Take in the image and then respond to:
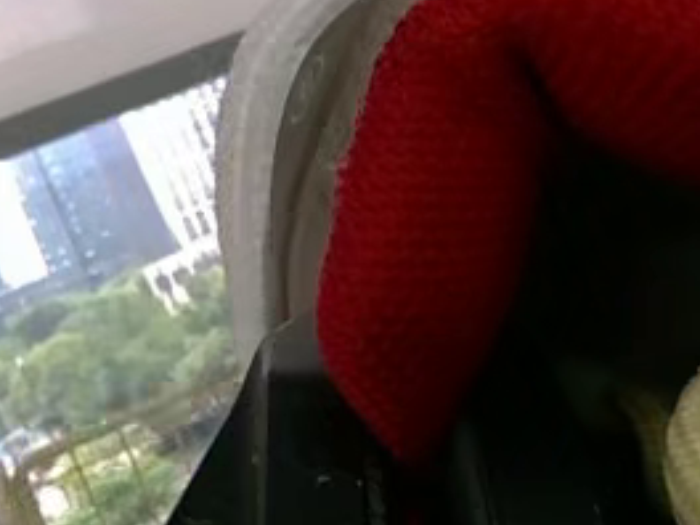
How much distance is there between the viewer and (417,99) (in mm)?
63

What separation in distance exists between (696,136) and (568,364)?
0.073 ft

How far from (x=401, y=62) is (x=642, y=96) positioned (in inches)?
0.56

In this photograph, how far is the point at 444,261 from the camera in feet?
0.21

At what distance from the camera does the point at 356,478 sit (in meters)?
0.07

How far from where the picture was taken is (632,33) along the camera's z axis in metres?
0.06

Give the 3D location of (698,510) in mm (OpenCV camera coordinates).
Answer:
(20, 14, 63)

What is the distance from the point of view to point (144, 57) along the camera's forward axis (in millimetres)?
915

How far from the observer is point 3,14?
877 mm

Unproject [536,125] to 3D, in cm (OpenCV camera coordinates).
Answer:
(1.1, -0.8, 6.4)

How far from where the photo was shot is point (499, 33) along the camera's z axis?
6.2 centimetres

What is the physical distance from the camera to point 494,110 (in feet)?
0.20

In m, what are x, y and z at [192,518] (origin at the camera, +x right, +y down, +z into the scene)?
(-0.010, 0.016, 0.065)

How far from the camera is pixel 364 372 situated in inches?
2.63
